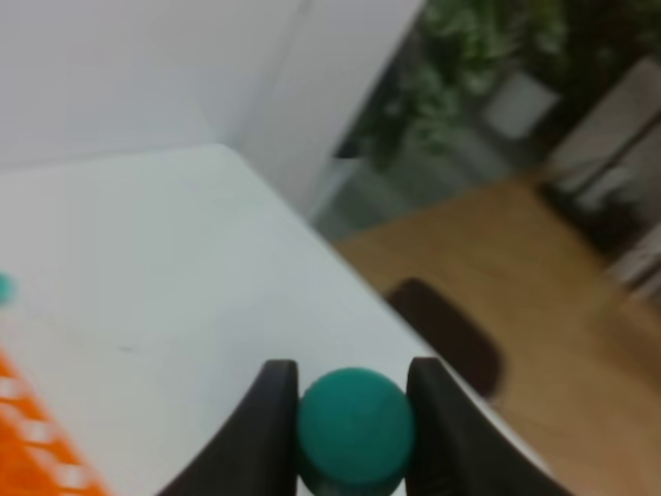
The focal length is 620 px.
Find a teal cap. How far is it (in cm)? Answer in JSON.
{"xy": [356, 428], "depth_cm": 10.2}
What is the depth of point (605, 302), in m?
3.168
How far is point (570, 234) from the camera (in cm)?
360.3
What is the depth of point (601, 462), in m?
2.156
